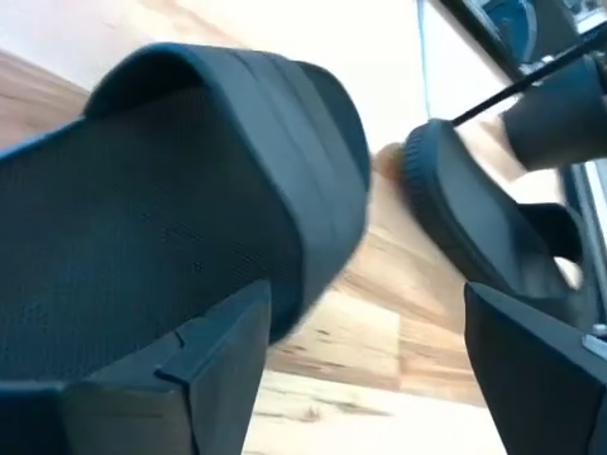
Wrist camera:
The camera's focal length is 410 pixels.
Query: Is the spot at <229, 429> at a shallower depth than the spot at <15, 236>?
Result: yes
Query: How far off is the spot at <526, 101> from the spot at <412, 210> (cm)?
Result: roughly 23.0 cm
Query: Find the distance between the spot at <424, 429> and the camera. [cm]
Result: roughly 24.8 cm
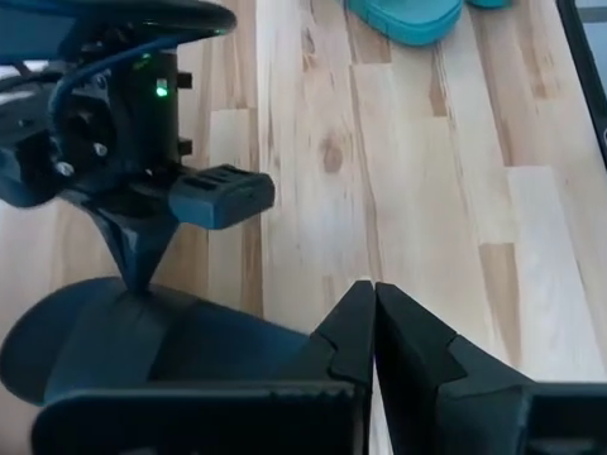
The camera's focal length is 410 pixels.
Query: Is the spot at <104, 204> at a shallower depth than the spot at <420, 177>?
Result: yes
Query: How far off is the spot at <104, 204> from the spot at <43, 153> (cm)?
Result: roughly 4.5 cm
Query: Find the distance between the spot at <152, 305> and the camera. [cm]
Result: roughly 30.5 cm
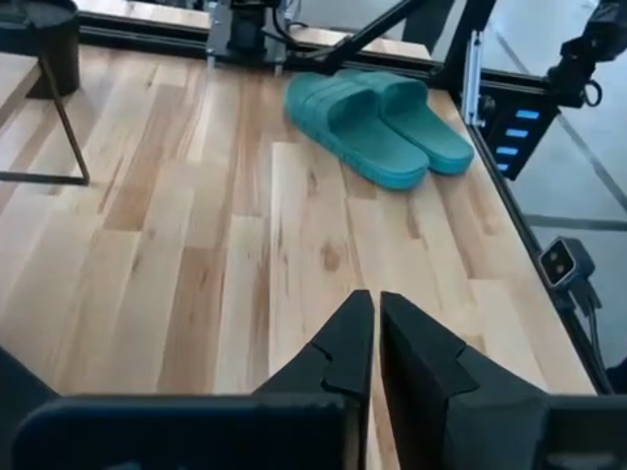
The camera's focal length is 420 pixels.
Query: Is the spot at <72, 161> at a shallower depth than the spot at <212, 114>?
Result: yes
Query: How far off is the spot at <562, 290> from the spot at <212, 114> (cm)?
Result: roughly 51.1 cm
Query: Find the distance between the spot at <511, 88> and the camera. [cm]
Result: roughly 78.1 cm
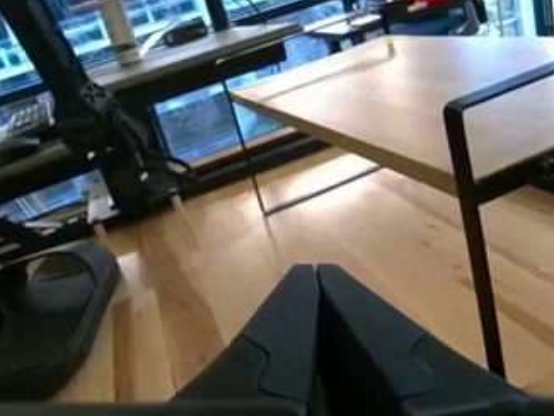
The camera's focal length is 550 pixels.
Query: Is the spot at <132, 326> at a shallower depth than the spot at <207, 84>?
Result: yes
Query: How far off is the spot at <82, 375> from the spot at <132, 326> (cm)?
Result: roughly 6.2 cm
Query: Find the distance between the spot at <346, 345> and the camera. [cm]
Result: roughly 8.0 cm
